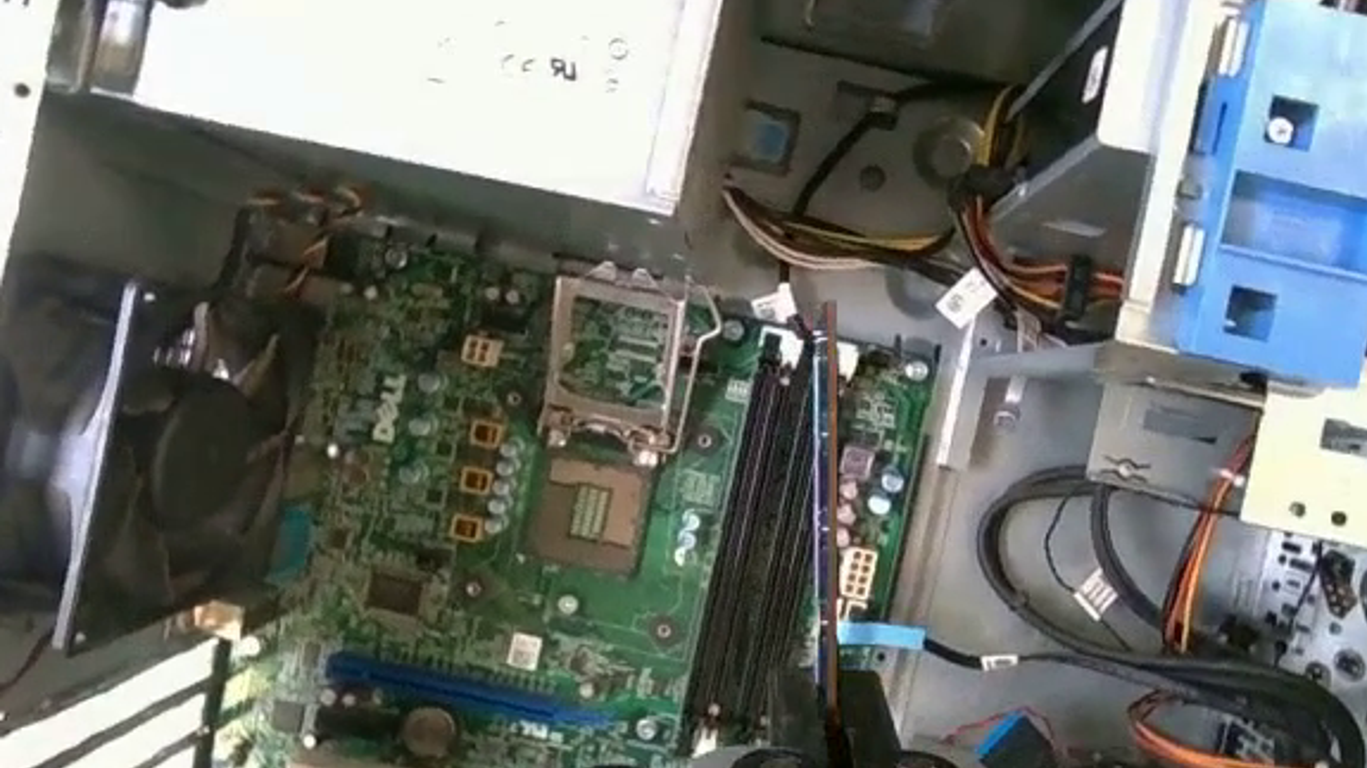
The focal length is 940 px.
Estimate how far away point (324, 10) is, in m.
0.21
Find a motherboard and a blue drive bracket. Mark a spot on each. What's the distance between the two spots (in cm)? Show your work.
Motherboard: at (526, 445), depth ~ 35.9 cm
Blue drive bracket: at (1301, 136), depth ~ 20.9 cm
Offset across the image ~ 22.4 cm
Depth offset = 35.9 - 20.9 = 15.0 cm
Total distance = sqrt(offset across the image**2 + depth offset**2) = sqrt(22.4**2 + 15.0**2) = 27.0 cm
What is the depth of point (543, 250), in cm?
35.8
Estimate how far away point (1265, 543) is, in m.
0.38
